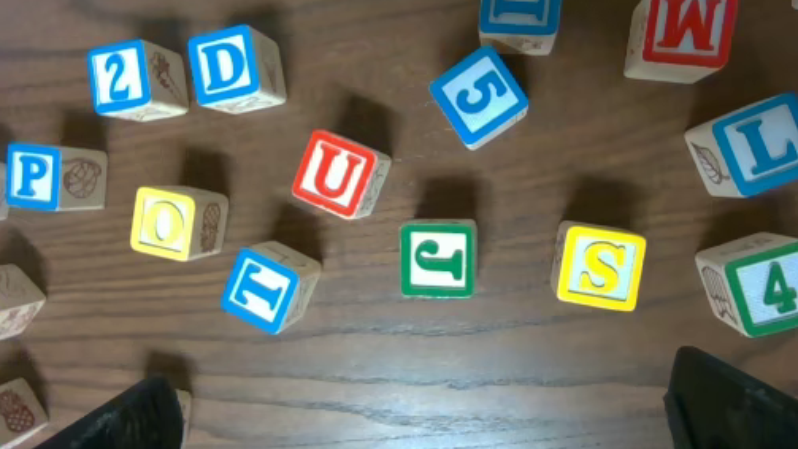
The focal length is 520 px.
> How deep is the yellow cube at (598, 251) relative to the fingertips, in the gripper's pointing direction?
around 104 millimetres
> Where does the yellow cube at (598, 251) sit laterally compared with the fingertips?
73 millimetres to the right
